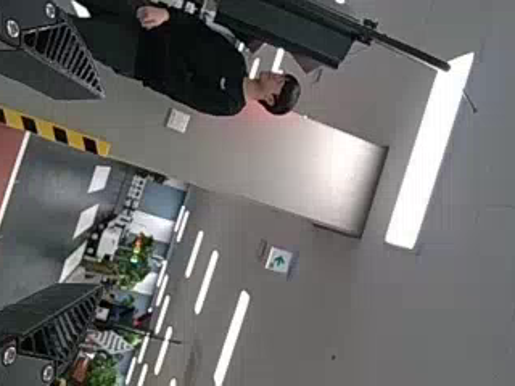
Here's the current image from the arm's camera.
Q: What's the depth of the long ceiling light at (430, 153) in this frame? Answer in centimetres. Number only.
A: 211.6
